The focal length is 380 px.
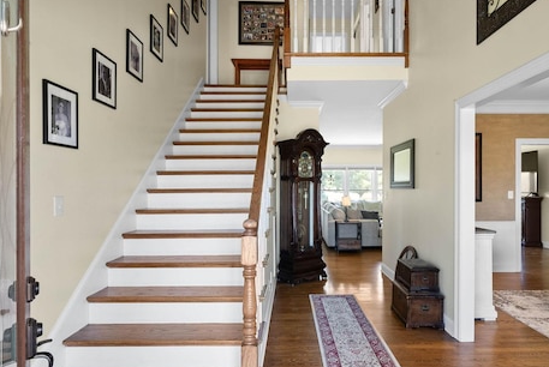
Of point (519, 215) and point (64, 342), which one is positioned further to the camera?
point (519, 215)

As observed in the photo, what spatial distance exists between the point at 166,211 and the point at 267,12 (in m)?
5.30

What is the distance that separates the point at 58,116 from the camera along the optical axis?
2.33 meters

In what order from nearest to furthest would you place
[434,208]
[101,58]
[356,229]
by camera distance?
[101,58] → [434,208] → [356,229]

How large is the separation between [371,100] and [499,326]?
3124 millimetres

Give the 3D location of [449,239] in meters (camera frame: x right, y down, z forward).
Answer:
(1.51, 0.48, 3.13)

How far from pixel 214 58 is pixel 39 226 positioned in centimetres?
543

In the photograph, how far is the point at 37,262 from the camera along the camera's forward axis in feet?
6.95

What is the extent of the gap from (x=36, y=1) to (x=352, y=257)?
19.3ft

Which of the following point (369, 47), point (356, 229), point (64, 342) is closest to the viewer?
point (64, 342)

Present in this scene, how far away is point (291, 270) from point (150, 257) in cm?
226

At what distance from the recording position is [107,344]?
7.48 ft

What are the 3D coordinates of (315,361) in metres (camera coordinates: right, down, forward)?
(0.30, 1.30, 2.70)

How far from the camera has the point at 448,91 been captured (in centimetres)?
316

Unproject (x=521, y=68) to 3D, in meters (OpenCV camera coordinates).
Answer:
(1.46, -0.68, 2.15)

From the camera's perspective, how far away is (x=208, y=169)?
4.12m

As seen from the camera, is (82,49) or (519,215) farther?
(519,215)

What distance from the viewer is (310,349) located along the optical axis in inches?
114

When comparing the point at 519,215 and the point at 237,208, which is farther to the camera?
the point at 519,215

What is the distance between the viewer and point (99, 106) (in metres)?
2.84

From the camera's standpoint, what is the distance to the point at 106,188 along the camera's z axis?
2.93 metres

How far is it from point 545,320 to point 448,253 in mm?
1306

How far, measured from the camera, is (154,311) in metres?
2.54
